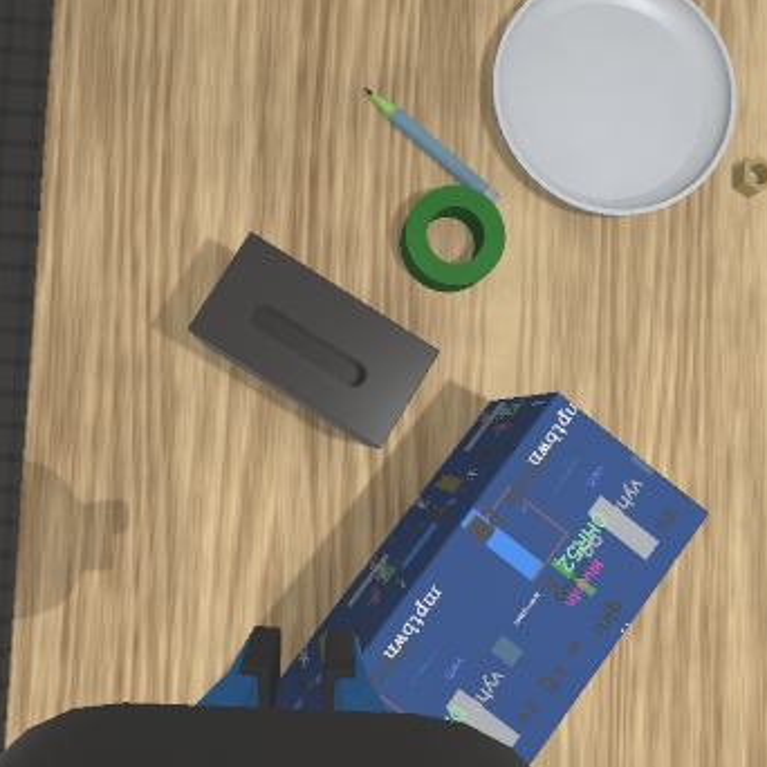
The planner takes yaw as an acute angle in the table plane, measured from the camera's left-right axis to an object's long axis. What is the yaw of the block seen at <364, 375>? approx. 32 degrees
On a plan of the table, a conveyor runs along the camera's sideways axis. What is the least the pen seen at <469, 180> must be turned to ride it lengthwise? approx. 40 degrees
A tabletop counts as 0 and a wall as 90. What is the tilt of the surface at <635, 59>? approx. 0 degrees
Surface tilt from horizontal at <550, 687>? approx. 0 degrees
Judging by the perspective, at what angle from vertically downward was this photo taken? approx. 10 degrees
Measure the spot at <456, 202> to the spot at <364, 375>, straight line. approx. 4.6 inches
